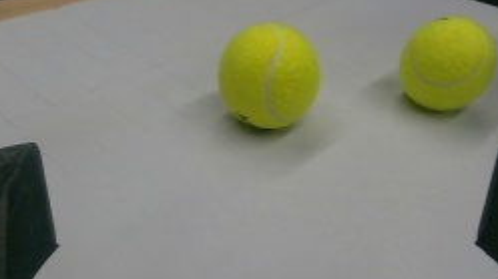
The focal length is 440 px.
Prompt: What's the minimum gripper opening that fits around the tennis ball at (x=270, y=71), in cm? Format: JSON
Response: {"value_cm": 6.1}

